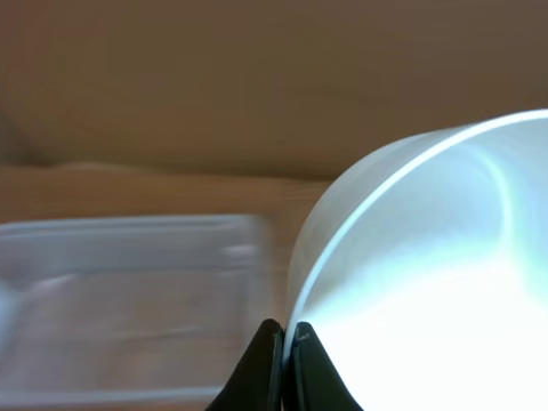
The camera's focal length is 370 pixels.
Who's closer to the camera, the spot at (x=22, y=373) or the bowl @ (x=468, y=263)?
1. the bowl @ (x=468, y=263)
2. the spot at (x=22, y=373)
1
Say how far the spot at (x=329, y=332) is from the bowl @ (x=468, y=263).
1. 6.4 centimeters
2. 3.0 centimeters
1
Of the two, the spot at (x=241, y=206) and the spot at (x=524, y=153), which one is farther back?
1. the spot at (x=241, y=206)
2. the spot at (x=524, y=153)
1
